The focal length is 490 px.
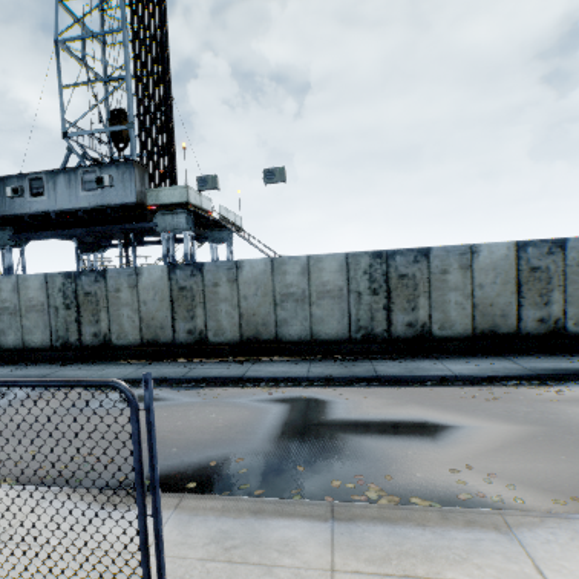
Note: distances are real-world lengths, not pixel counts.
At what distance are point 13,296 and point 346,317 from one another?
1250 cm

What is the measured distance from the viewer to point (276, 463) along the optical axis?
25.8 feet

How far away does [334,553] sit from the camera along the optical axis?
16.2 feet

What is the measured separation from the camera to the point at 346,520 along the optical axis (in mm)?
5653

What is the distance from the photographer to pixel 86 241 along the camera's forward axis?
96.9ft

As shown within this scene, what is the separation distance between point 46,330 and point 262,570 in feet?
51.5

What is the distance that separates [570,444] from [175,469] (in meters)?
6.47

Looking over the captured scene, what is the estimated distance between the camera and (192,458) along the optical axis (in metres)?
8.06

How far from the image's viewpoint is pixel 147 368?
51.3 feet

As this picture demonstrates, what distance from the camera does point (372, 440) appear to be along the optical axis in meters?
8.97

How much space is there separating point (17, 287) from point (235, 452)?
13472mm

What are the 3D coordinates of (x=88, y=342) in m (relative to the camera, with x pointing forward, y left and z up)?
(17.31, 7.57, -1.98)

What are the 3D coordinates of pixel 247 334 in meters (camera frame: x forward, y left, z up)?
(16.83, 1.54, -1.59)

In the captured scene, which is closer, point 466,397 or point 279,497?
point 279,497

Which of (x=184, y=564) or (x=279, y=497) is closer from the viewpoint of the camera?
(x=184, y=564)

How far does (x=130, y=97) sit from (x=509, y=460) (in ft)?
76.8

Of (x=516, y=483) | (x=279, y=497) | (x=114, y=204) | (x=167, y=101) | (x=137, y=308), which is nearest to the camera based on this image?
(x=279, y=497)

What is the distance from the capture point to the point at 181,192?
21.7 m

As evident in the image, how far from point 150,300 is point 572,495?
13.6 metres

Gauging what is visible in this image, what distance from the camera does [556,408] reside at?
35.7 ft

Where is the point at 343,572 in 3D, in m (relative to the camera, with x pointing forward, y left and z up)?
(4.64, -0.49, -2.70)

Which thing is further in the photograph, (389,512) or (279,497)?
(279,497)

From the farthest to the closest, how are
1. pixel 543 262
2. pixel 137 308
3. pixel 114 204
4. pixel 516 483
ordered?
pixel 114 204, pixel 137 308, pixel 543 262, pixel 516 483
